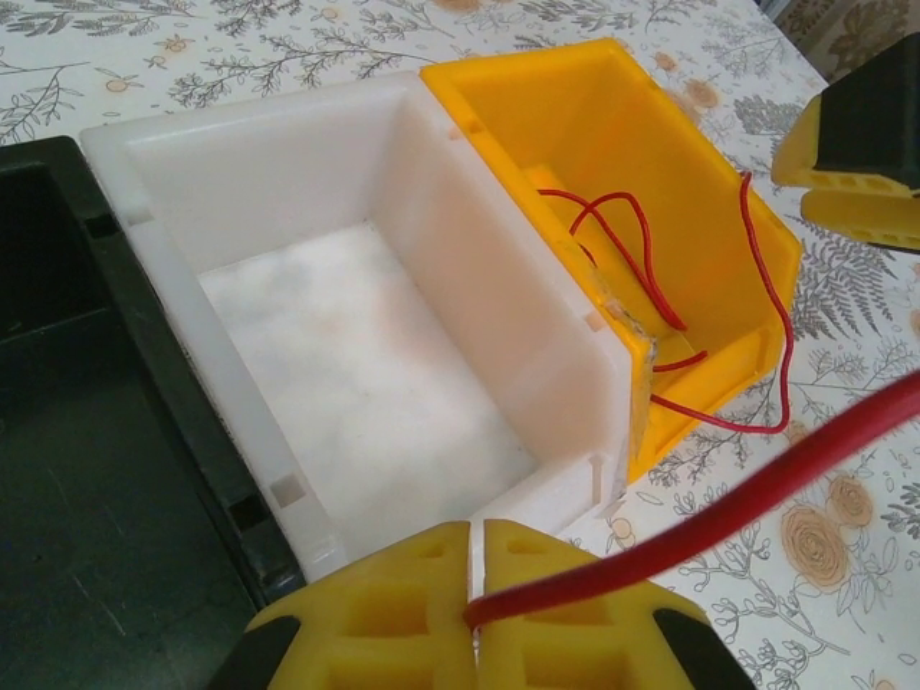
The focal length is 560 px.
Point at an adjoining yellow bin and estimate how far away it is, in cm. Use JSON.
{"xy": [572, 118], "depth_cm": 29.9}
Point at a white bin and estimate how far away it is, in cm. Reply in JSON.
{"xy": [410, 373], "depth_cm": 24.4}
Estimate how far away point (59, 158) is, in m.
0.15
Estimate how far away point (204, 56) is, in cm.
29.3
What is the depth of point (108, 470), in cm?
19.1
